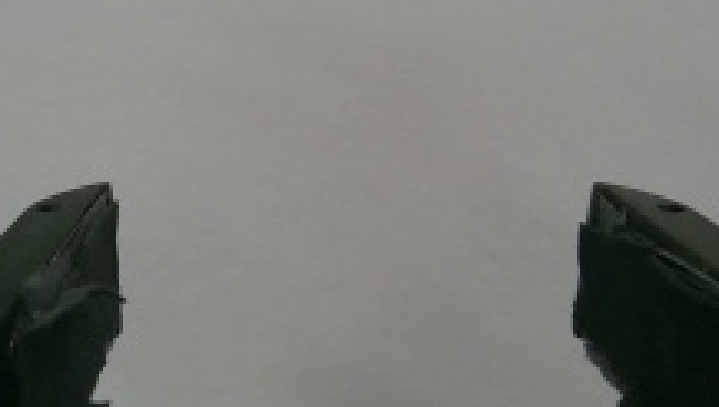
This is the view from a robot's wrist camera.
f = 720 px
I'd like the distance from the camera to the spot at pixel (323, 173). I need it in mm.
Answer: about 183mm
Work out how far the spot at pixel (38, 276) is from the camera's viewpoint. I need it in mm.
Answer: about 73mm
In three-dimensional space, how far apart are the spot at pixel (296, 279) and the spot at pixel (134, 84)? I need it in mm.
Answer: about 73mm
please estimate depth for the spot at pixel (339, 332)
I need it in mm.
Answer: about 164mm
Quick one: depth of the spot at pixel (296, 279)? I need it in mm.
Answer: about 169mm
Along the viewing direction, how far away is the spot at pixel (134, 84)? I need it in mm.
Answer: about 193mm
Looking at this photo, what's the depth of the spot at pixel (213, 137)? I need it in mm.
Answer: about 186mm
